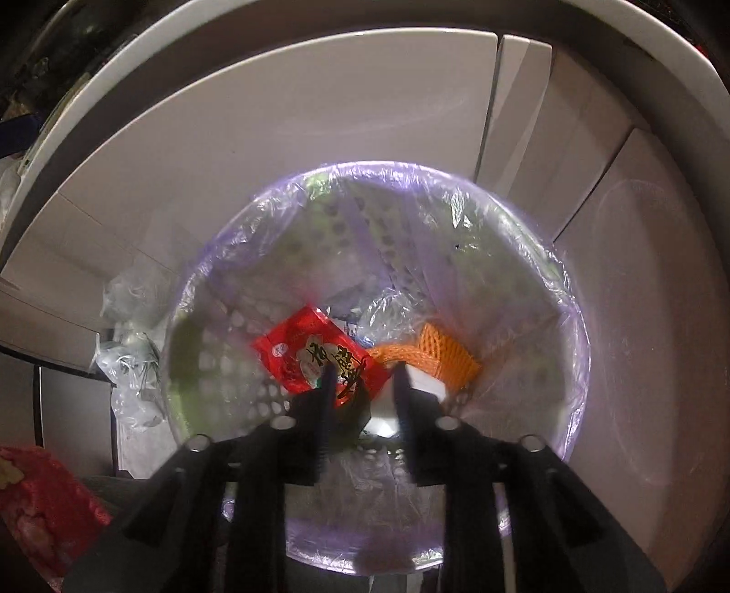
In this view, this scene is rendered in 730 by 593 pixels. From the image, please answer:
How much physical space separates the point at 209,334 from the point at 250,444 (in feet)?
0.467

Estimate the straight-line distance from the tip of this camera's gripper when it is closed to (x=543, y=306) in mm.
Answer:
106

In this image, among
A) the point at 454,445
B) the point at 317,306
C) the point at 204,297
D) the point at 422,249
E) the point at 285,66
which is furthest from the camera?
the point at 317,306

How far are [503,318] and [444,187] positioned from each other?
0.317ft

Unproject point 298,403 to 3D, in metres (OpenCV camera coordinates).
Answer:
(-0.023, 0.036, 0.091)

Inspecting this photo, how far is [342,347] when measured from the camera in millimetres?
289

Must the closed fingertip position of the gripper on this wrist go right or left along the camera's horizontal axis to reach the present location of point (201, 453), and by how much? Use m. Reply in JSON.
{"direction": "left", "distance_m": 0.047}

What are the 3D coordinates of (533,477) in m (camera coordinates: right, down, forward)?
(0.043, 0.045, 0.052)

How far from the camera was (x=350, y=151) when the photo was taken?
19.1 centimetres

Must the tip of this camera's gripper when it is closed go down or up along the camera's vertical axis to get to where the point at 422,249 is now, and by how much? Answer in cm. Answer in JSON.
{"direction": "up", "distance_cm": 7.6}

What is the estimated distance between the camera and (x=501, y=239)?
0.490 ft

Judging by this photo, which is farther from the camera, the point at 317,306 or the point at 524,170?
the point at 317,306

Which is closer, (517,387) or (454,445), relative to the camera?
(454,445)

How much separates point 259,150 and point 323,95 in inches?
2.68

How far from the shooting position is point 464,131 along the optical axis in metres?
0.169

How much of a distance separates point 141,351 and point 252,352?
1.109 m

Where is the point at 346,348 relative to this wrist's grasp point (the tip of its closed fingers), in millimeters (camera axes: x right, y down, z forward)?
(-19, 13, 161)

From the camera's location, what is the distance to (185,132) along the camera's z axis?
0.151 meters

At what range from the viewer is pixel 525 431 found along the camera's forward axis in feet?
0.451

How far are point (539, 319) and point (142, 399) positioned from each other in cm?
123.8

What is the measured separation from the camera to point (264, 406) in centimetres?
21.1

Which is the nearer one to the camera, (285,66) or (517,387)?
(285,66)

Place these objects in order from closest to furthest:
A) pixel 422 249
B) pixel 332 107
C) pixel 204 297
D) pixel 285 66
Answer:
pixel 285 66
pixel 332 107
pixel 204 297
pixel 422 249

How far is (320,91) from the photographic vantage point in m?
0.140

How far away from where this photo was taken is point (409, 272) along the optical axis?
9.82 inches

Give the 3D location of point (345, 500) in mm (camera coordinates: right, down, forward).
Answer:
(-14, 149, 171)

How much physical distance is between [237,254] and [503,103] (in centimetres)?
21.6
